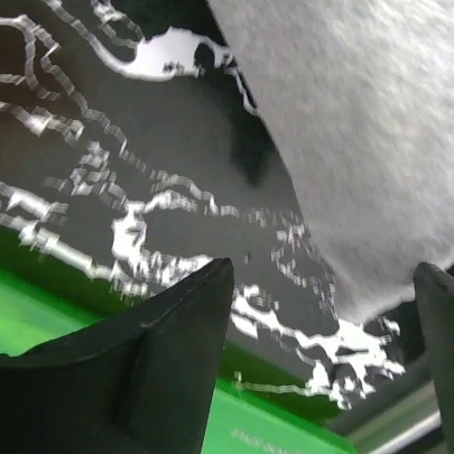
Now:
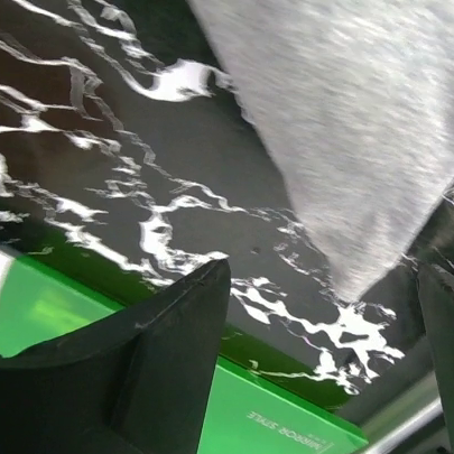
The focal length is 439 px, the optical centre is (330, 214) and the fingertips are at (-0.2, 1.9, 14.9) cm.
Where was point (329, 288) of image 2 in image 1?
[328, 299]
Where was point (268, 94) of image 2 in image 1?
[284, 80]
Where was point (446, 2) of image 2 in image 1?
out of view
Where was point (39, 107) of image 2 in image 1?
out of view
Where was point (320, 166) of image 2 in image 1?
[343, 174]
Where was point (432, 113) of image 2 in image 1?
out of view
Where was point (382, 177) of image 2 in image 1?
[420, 196]
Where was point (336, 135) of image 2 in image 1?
[368, 139]
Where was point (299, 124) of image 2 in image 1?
[322, 122]
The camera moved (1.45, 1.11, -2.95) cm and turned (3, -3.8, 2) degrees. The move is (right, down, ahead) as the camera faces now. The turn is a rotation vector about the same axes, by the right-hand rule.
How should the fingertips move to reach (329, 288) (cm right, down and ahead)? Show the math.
Match in image 1: (328, 299)
Lens distortion: small
Without the rotation = (328, 299) rotated by (-3, 3.8, -2) degrees = (361, 323)
Disparity in y = 323 - 288 = 35 px
Pixels from centre = 323 - 214 = 109 px
Depth = (focal length · move down - pixels from centre · move ahead) / disparity = (439 · 1.11 - 109 · (-2.95)) / 35 = (487.29 - (-321.55)) / 35 = 808.84 / 35 = 23.1 cm
Right of the camera = (x - centre x) · depth / focal length = (329 - 330) · 23.1 / 439 = -0.1 cm
Down from the camera = (y - centre y) · depth / focal length = (288 - 214) · 23.1 / 439 = 3.9 cm
From the fingertips = (right, down, depth) - fingertips = (-0.1, 3.9, 23.1) - (-0.2, 1.9, 14.9) = (0.1, 2.0, 8.2) cm
Between the fingers? no
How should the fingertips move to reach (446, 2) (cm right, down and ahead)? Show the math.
Match in image 1: out of view, so can't triangulate
Depth by eye ≈ 14.7 cm
Right of the camera = (x - centre x) · depth / focal length = (446 - 330) · 14.7 / 439 = 3.9 cm
Down from the camera = (y - centre y) · depth / focal length = (2 - 214) · 14.7 / 439 = -7.1 cm
From the fingertips = (right, down, depth) - fingertips = (3.9, -7.1, 14.7) - (-0.2, 1.9, 14.9) = (4.1, -9.0, -0.2) cm
Between the fingers? no
